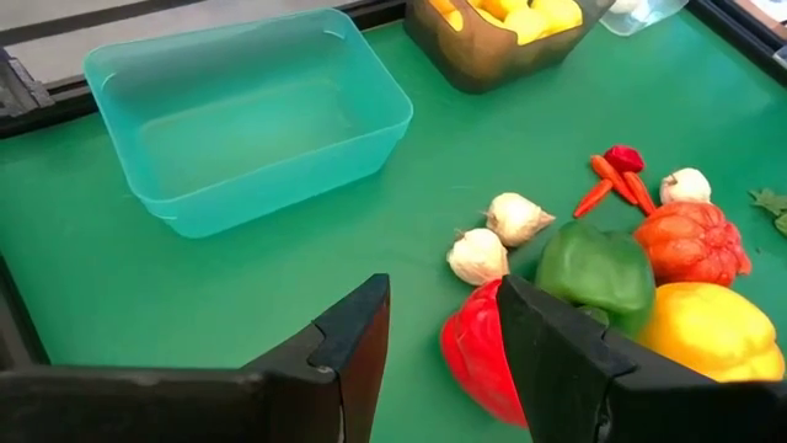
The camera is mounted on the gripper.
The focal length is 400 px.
**Question:** In the image seen by the wrist camera, must the arm shift upward or downward to aim at the lemon at pixel 525,20?
**Answer:** up

**Question:** How distant is the red pepper at pixel 621,154 from the gripper fingertips?
**Answer:** about 0.355 m

**Question:** What forward advance puts the fingertips level with the lemon at pixel 525,20?
**Answer:** about 0.343 m

**Question:** Do you know how far the fingertips are from the green pepper at pixel 594,272?
**Answer:** about 0.188 m

